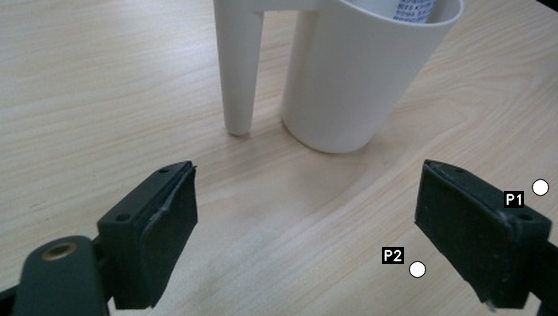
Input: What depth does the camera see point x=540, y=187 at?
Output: 204 mm.
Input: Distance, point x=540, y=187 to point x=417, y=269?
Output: 127 mm.
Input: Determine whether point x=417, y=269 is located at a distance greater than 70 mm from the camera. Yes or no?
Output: Yes.
